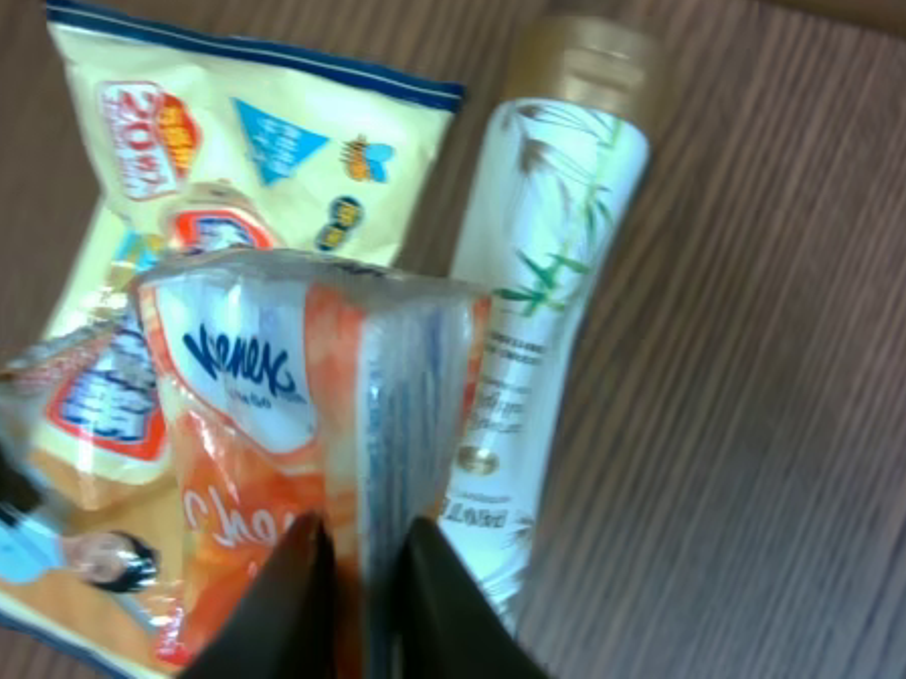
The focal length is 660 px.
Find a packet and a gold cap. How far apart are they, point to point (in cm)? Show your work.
Packet: at (259, 140), depth ≈ 20.9 cm
Gold cap: at (593, 63), depth ≈ 18.2 cm
Offset in the image plane ≈ 9.8 cm
Depth offset = 20.9 - 18.2 = 2.7 cm
Straight-line distance = √(offset in the image plane² + depth offset²) = √(9.8² + 2.7²) = 10.2 cm
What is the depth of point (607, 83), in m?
0.182
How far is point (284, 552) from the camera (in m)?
0.080
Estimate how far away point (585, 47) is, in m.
0.182
